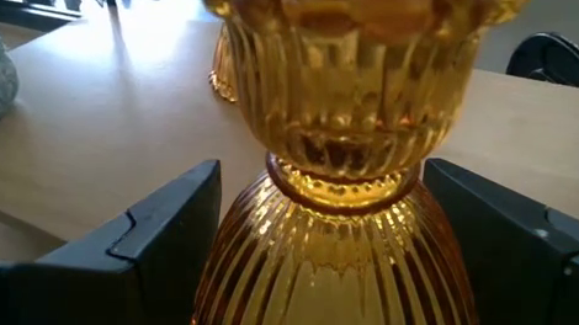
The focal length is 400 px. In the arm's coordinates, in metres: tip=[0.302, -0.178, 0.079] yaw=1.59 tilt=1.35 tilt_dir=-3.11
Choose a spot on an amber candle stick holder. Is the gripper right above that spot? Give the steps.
Amber candle stick holder: pixel (360, 9)
Going straight down, the gripper lands at: (334, 287)
Offset right in the picture ≈ 0.002 m
Offset up in the picture ≈ -0.030 m, after correcting for the viewing angle (in raw pixels, the point is above the landing spot)
Picture right, in the arm's axes = (cos(yaw), sin(yaw)) = (cos(1.59), sin(1.59)) = (-0.019, 1.000)
Picture up, in the arm's axes = (-sin(yaw), cos(yaw)) = (-1.000, -0.019)
Move = offset right × picture right + offset up × picture up = 0.002 × (-0.019, 1.000) + (-0.030) × (-1.000, -0.019) = (0.030, 0.003) m
Goal = tip + move = (0.302, -0.178) + (0.030, 0.003) = (0.332, -0.175) m
Length of the move = √(0.030² + 0.003²) = 0.030 m
Lined up (within 0.02 m)? 0.030 ≥ 0.02, so no
